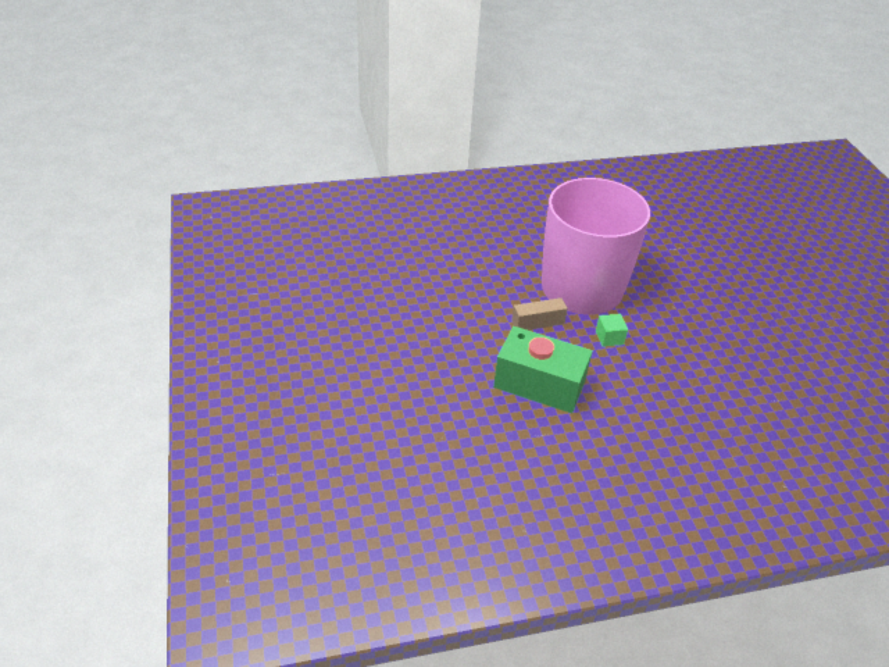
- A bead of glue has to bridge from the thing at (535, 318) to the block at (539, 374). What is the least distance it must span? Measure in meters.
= 0.042
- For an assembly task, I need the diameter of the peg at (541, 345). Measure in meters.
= 0.026
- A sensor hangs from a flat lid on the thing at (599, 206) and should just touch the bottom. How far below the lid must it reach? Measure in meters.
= 0.118
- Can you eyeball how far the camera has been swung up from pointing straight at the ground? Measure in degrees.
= 46
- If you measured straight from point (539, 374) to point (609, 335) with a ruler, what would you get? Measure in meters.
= 0.130
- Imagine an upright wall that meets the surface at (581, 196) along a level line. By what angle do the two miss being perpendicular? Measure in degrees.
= 89
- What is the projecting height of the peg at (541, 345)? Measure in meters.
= 0.008
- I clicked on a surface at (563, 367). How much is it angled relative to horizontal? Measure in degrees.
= 0
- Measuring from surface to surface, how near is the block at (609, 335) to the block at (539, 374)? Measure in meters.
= 0.062
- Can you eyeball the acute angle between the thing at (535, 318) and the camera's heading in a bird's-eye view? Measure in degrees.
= 71
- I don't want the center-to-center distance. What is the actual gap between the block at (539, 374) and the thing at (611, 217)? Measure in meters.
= 0.101
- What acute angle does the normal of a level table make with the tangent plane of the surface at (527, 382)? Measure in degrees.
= 0
